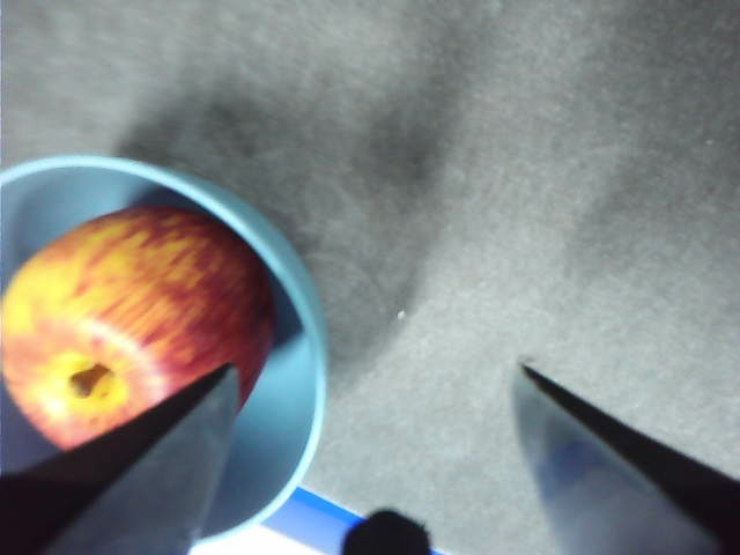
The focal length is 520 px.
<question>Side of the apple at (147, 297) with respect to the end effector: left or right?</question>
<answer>left</answer>
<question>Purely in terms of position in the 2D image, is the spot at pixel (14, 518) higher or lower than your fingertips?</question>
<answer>lower</answer>
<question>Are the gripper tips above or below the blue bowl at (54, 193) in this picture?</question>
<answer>below</answer>
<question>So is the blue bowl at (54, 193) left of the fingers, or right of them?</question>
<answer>left</answer>
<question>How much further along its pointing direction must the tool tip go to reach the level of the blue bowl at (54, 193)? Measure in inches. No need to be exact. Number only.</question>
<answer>2</answer>
